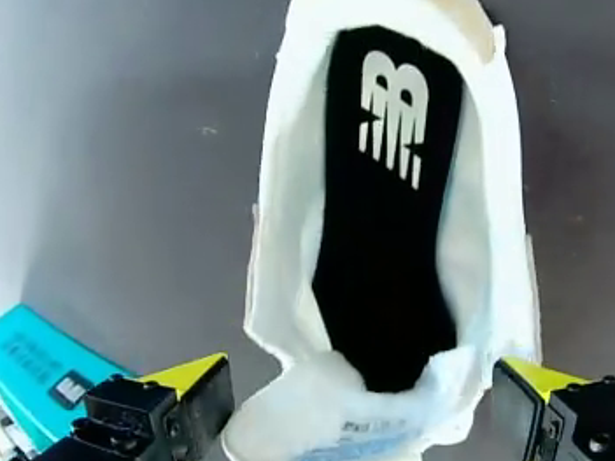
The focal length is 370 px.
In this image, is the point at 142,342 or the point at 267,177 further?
the point at 142,342

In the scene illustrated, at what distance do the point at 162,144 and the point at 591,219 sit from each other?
0.939ft

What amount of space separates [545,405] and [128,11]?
1.064ft

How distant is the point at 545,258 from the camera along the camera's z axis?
183 mm

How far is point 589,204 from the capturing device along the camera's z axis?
0.162 meters

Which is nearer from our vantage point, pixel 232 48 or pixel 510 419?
pixel 510 419

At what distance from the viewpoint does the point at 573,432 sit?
5.4cm

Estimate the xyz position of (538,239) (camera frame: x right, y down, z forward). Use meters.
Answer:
(0.131, 0.006, 0.181)

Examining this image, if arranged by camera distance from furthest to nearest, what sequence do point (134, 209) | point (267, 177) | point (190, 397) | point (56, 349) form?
point (56, 349) > point (134, 209) > point (267, 177) > point (190, 397)

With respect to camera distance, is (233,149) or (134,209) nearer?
(233,149)

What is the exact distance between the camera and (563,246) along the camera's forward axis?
0.579 ft

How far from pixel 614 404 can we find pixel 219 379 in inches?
4.05

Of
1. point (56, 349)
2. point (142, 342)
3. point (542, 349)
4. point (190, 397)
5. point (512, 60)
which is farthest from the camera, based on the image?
point (56, 349)

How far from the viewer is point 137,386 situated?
7.6cm

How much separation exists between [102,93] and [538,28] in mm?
310

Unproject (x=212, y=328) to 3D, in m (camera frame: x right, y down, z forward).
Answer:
(-0.083, 0.083, 0.305)

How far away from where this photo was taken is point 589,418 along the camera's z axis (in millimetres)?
54

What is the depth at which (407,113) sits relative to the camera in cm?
14.7

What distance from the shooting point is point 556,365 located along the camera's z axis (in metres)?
0.205

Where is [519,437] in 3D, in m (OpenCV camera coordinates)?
(0.057, 0.059, 0.079)

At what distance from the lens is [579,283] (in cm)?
18.0

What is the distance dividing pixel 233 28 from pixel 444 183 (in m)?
0.155

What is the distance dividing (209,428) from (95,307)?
14.35 inches
